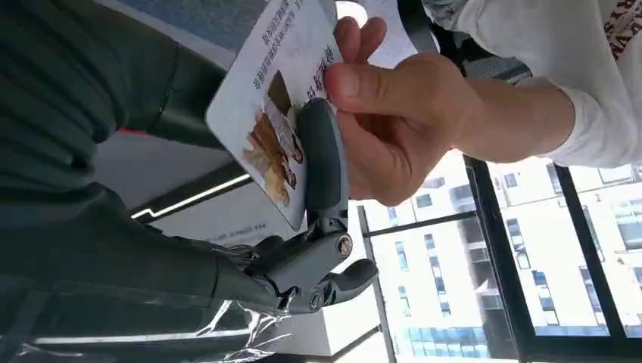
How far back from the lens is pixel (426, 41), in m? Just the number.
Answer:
0.858
